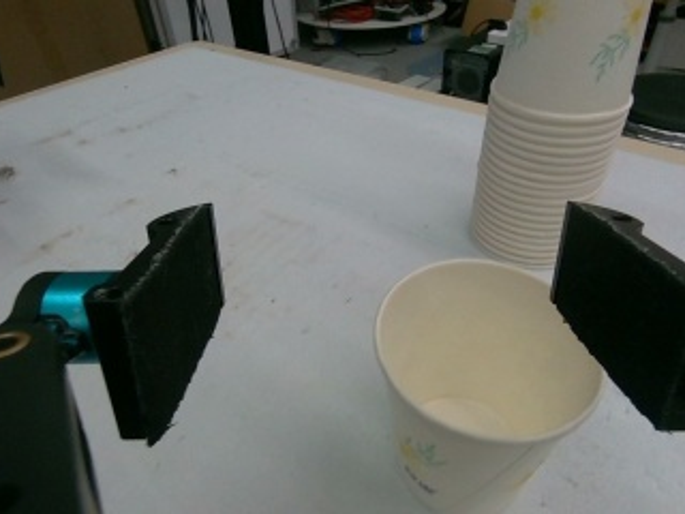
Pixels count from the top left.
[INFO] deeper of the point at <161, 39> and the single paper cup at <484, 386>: The point at <161, 39>
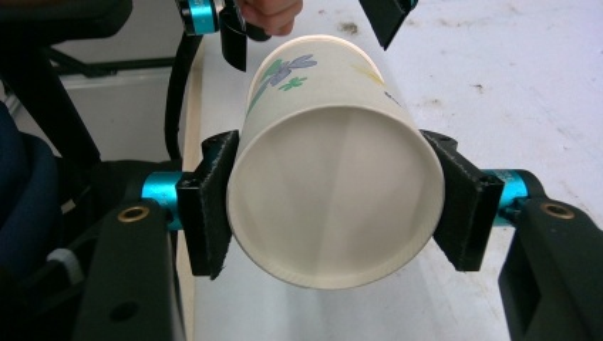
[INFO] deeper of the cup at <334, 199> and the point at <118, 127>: The point at <118, 127>
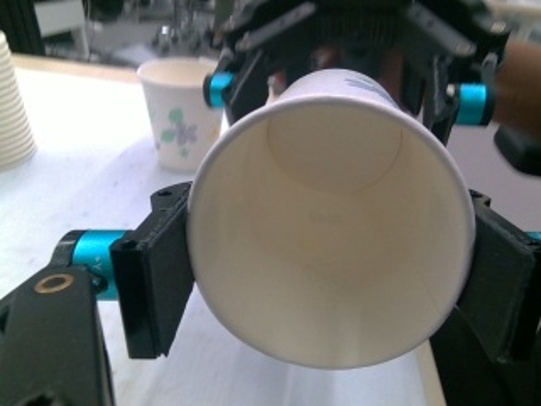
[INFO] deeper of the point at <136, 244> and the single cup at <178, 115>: The single cup at <178, 115>
